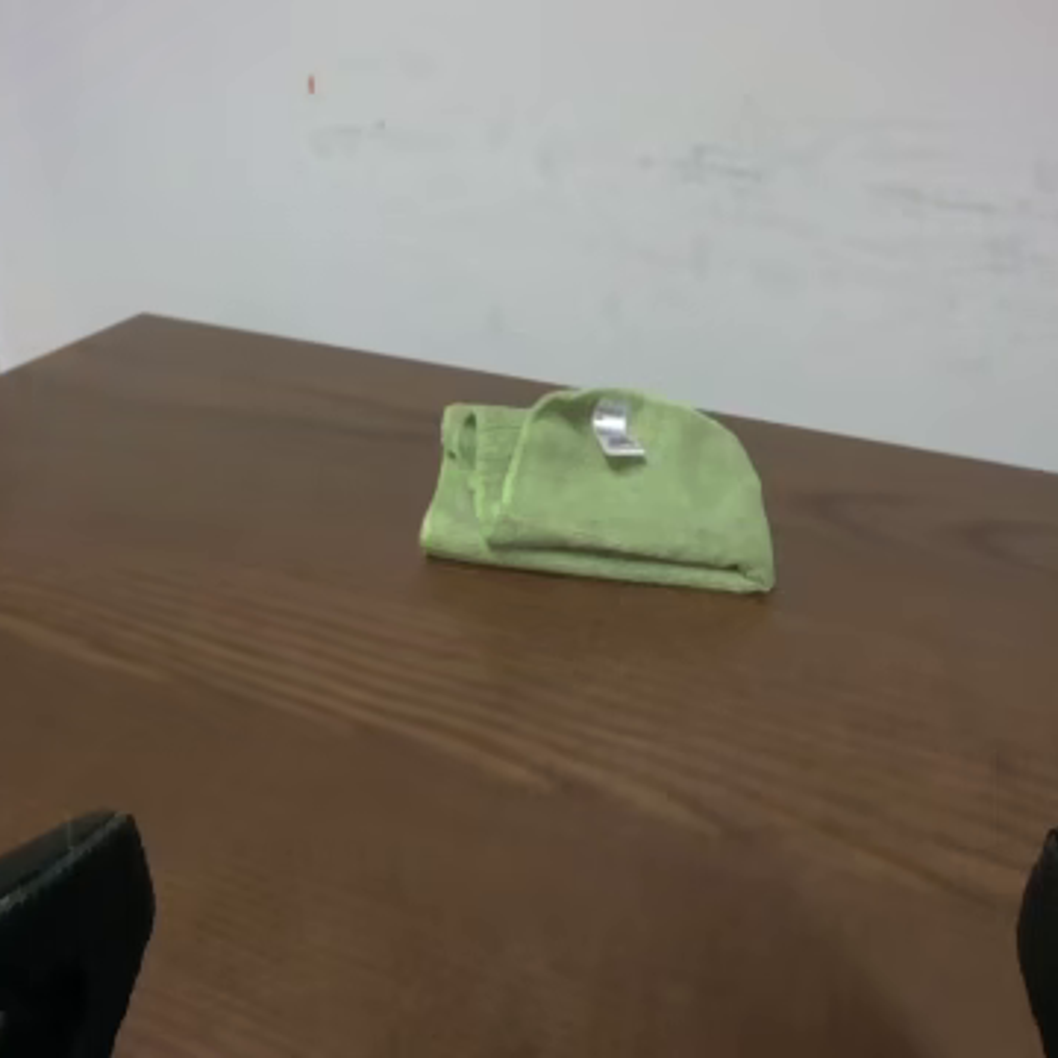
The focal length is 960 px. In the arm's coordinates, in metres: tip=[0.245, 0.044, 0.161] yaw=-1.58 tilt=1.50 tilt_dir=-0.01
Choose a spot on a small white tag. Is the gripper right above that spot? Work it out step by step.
Small white tag: at (609, 412)
Spot straight below the gripper: below the picture
Error right in the picture ≈ 0.020 m
Error up in the picture ≈ 0.397 m
Picture right, in the arm's axes = (cos(yaw), sin(yaw)) = (cos(-1.58), sin(-1.58)) = (-0.009, -1.000)
Picture up, in the arm's axes = (-sin(yaw), cos(yaw)) = (1.000, -0.009)
Move = error right × picture right + error up × picture up = 0.020 × (-0.009, -1.000) + 0.397 × (1.000, -0.009) = (0.397, -0.024) m
Target = tip + move = (0.245, 0.044) + (0.397, -0.024) = (0.642, 0.020) m
Distance to move = √(0.397² + (-0.024)²) = 0.398 m
Lined up (within 0.02 m)? 0.398 ≥ 0.02, so no
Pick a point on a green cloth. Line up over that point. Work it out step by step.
Green cloth: at (551, 509)
Spot straight below the gripper: below the picture
Error right in the picture ≈ -0.007 m
Error up in the picture ≈ 0.332 m
Picture right, in the arm's axes = (cos(yaw), sin(yaw)) = (cos(-1.58), sin(-1.58)) = (-0.009, -1.000)
Picture up, in the arm's axes = (-sin(yaw), cos(yaw)) = (1.000, -0.009)
Move = error right × picture right + error up × picture up = -0.007 × (-0.009, -1.000) + 0.332 × (1.000, -0.009) = (0.332, 0.004) m
Target = tip + move = (0.245, 0.044) + (0.332, 0.004) = (0.577, 0.048) m
Distance to move = √(0.332² + 0.004²) = 0.332 m
Lined up before the move (within 0.02 m)? 0.332 ≥ 0.02, so no
